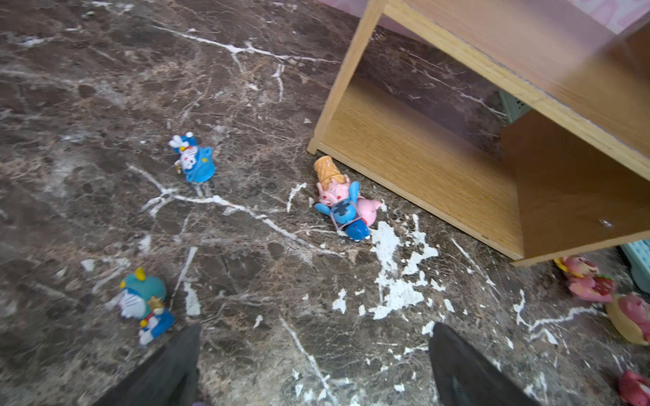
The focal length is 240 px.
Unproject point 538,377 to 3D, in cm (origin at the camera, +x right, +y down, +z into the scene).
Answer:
(24.2, 18.6, 28.5)

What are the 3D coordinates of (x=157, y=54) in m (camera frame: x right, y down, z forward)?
(-0.207, -0.172, 0.288)

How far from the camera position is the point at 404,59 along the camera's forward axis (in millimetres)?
466

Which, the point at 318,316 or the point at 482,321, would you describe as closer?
the point at 318,316

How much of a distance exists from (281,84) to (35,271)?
30.4cm

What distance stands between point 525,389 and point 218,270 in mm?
347

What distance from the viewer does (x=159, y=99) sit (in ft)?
0.868

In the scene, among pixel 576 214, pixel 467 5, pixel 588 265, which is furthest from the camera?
pixel 588 265

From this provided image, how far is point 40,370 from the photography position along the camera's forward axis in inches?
6.17

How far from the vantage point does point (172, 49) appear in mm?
298

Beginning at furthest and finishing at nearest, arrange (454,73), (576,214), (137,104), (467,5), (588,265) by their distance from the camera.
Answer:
(454,73), (588,265), (576,214), (137,104), (467,5)

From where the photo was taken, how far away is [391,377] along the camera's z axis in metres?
0.232

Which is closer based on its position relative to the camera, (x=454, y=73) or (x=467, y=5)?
(x=467, y=5)

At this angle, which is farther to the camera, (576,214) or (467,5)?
(576,214)

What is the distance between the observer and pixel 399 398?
227 millimetres

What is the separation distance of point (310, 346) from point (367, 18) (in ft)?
0.825

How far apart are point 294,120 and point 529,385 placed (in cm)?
39.9

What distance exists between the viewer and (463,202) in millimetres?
329

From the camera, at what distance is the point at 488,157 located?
393 millimetres

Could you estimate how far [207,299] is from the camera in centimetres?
20.6

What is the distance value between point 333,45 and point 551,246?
0.411 meters

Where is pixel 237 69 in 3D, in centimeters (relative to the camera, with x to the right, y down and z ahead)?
(-11.9, -16.9, 32.0)

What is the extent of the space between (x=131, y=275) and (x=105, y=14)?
12.56 inches
